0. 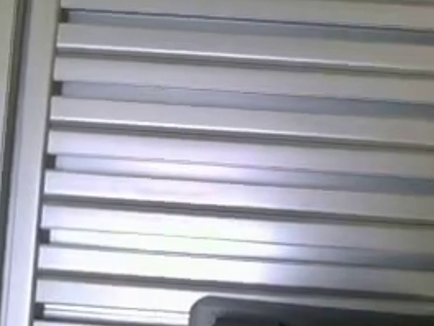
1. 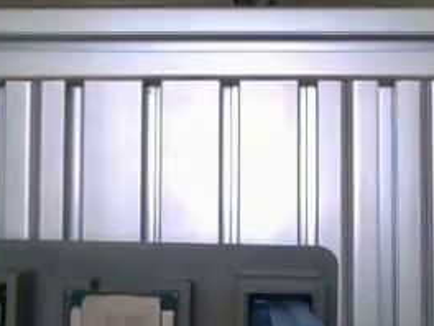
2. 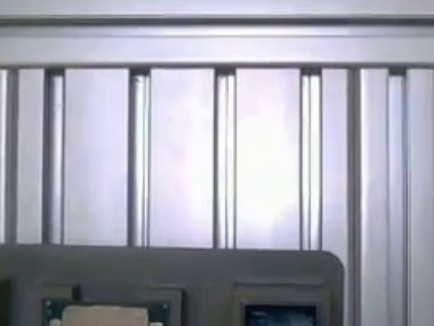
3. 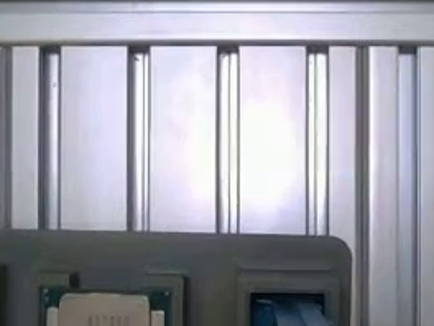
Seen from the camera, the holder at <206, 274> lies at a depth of 0.274 m.
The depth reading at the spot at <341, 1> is 0.291 m.
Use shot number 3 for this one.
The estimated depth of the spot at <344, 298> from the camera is 0.271 m.
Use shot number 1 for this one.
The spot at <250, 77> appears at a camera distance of 0.332 m.
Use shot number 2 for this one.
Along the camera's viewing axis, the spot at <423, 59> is 0.295 m out.
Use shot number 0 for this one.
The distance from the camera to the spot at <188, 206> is 0.347 m.
